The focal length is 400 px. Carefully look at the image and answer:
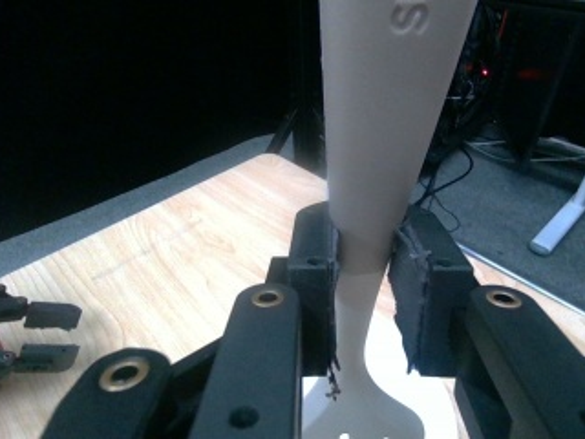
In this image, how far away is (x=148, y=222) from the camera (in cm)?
55.7

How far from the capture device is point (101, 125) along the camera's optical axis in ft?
4.231

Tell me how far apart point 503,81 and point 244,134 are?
4.096 feet

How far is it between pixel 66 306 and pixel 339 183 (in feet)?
1.279

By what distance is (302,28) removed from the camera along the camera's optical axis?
4.159 ft

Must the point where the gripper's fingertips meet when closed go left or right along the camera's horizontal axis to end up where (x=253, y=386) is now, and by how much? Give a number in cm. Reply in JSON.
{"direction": "left", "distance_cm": 2.3}

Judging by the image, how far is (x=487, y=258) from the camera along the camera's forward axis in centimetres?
129.0

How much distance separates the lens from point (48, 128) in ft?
3.934

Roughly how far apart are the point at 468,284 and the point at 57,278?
514 mm

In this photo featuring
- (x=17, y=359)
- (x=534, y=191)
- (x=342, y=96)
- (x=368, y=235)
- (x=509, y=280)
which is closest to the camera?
(x=342, y=96)

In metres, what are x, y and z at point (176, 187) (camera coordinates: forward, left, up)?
(1.553, 0.439, 0.122)

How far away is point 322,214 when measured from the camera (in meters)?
0.097

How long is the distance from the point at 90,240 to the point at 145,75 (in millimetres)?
942

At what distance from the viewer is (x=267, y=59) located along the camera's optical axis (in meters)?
1.592

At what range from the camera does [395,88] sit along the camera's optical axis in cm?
6.3

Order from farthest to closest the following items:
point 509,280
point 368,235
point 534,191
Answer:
point 534,191 > point 509,280 > point 368,235

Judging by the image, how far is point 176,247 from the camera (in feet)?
1.691

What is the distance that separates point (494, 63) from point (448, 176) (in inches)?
23.42

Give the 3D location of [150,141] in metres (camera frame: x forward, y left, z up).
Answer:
(1.422, 0.489, 0.270)

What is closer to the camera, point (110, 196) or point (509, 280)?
point (509, 280)

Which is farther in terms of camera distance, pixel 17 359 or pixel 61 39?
pixel 61 39

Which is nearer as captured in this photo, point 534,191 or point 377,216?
point 377,216

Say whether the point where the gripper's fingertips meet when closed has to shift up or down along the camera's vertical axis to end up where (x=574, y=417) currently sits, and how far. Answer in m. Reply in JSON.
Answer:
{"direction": "down", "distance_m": 0.017}

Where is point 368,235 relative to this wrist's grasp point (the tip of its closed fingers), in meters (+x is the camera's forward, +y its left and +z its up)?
(-0.022, 0.000, 0.003)

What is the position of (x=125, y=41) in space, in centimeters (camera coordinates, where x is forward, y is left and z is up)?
(122.8, 49.9, 53.6)

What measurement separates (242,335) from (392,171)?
41mm

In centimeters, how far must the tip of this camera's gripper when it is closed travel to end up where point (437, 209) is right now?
150.1
